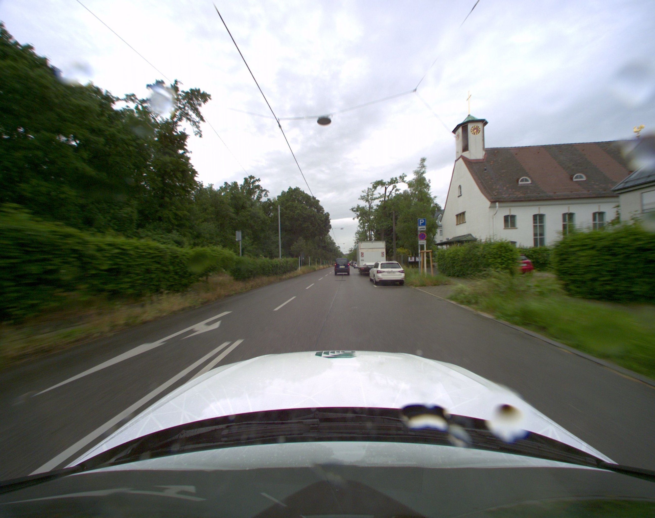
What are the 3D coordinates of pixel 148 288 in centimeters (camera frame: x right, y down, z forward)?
(-565, 96, 756)

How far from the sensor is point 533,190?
23.9m

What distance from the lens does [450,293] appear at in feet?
30.3

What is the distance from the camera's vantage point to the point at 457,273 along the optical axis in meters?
17.5

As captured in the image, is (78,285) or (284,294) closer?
(78,285)

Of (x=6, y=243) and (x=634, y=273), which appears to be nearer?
(x=6, y=243)

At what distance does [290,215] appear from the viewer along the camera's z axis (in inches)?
2041

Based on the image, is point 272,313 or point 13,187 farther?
point 13,187

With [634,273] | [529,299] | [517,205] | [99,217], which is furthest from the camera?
[517,205]

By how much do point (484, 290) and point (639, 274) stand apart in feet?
12.5

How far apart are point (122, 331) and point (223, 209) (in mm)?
20581

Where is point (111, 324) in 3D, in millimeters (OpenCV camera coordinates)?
(-5377, 1598, 5964)

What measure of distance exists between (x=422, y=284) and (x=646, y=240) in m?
7.90

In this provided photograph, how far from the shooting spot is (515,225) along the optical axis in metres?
23.7

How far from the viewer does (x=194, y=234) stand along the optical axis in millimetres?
19153

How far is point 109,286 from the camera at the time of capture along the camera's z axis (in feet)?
20.9

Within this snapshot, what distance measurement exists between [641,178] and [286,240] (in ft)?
205

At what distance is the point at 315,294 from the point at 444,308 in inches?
227

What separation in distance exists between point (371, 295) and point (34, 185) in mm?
14900

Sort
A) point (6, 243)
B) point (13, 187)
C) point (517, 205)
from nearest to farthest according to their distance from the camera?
point (6, 243) → point (13, 187) → point (517, 205)

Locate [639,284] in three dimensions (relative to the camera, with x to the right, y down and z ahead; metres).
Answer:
(8.22, 0.71, 6.55)

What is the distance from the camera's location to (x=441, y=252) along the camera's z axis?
20217mm

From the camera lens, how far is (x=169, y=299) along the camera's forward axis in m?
8.04
